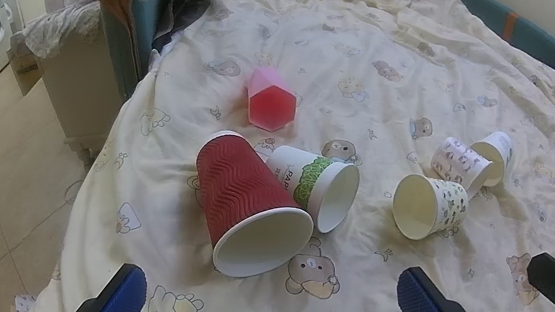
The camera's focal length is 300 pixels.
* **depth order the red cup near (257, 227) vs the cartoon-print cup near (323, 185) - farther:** cartoon-print cup
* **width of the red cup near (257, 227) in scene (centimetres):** 7
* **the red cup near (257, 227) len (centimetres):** 12
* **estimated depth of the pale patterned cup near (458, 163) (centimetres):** 32
